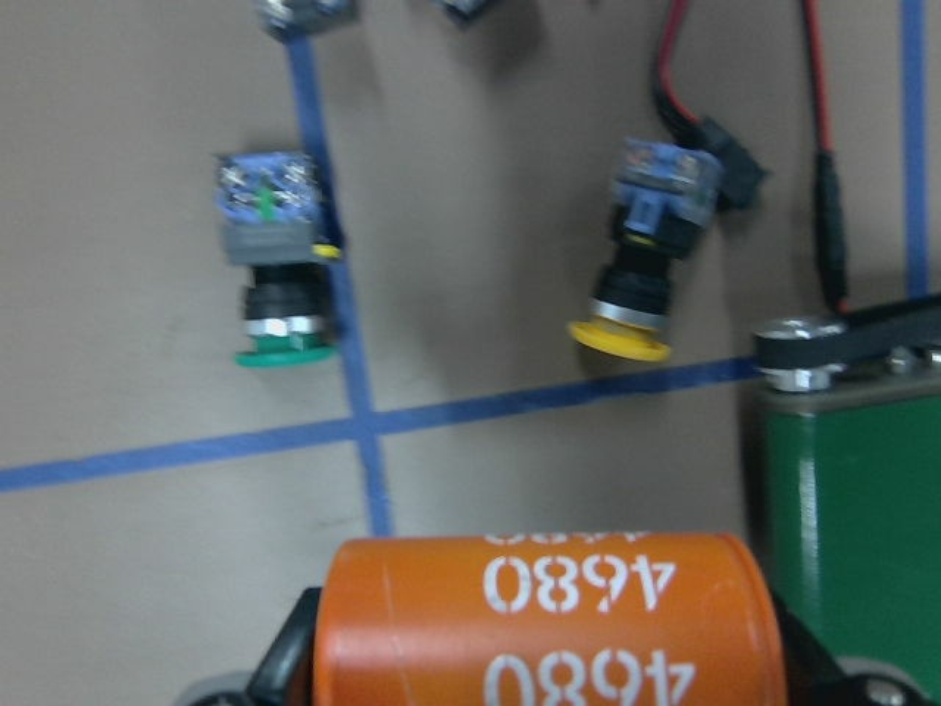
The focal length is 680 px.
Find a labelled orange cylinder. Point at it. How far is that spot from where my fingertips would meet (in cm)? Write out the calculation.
Where the fingertips would meet: pixel (527, 600), depth ≈ 16.0 cm
Labelled orange cylinder: pixel (622, 618), depth ≈ 11.5 cm
Forward = object depth - fingertip depth = 11.5 - 16.0 = -4.5 cm
Right of the fingertips ≈ 1.3 cm
Down from the fingertips ≈ -1.3 cm
Distance = √(forward² + right² + down²) = √((-4.5)² + 1.3² + (-1.3)²) = 4.9 cm
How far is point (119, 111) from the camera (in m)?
0.26
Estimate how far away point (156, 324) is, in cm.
27.5
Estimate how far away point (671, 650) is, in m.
0.11
